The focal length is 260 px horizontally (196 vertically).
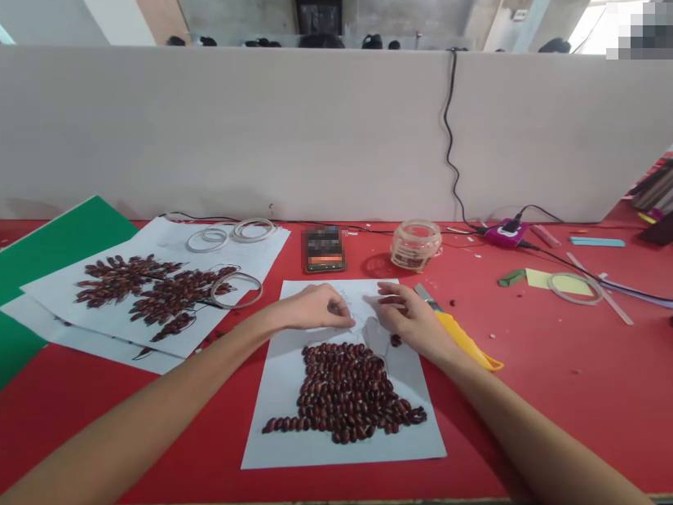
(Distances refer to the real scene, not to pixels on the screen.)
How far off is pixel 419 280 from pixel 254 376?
321 millimetres

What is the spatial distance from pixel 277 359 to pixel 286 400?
6.3 centimetres

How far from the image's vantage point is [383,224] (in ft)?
2.019

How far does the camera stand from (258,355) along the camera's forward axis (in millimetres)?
373

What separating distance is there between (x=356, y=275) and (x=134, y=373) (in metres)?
0.368

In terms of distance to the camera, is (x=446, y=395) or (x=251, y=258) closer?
(x=446, y=395)

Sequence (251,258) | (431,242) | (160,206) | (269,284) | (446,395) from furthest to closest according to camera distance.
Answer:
(160,206) → (251,258) → (269,284) → (431,242) → (446,395)

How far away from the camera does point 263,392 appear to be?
0.341 meters

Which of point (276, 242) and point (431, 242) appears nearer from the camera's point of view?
point (431, 242)

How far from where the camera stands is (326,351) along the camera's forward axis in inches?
14.74

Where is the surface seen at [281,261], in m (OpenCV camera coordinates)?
(-0.110, 0.023, 0.528)

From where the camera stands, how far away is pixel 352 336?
0.392m

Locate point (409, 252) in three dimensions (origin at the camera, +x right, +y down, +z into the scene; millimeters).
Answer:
(127, 1, 434)

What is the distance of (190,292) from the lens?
46.7 centimetres

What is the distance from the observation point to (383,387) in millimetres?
335

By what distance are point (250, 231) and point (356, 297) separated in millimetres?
320

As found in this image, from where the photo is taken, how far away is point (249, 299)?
1.485 feet

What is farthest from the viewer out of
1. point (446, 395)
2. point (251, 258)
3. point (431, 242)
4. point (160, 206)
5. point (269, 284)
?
point (160, 206)

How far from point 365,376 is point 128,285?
0.450 m

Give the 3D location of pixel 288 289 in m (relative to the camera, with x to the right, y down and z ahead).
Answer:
(-0.084, 0.086, 0.468)

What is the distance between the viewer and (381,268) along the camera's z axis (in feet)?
1.638

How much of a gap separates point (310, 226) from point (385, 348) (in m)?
0.376

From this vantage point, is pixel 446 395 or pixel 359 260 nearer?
pixel 446 395
